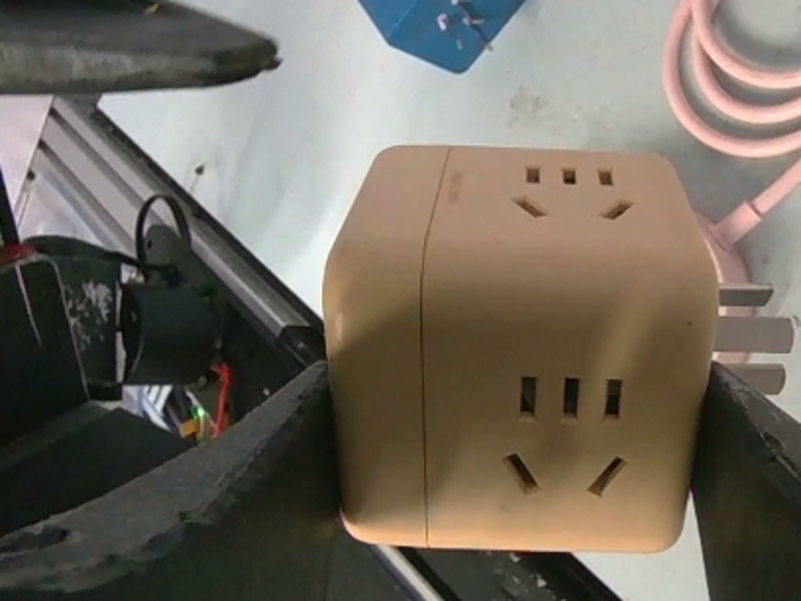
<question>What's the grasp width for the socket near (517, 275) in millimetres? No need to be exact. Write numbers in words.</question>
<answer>Fifty-five millimetres.</answer>
